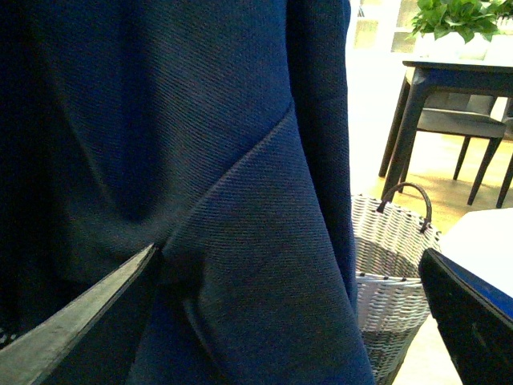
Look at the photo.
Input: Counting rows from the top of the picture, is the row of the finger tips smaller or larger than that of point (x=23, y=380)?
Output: smaller
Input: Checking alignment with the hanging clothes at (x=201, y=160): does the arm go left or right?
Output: left
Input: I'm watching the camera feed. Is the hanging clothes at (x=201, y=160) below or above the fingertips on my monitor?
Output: above
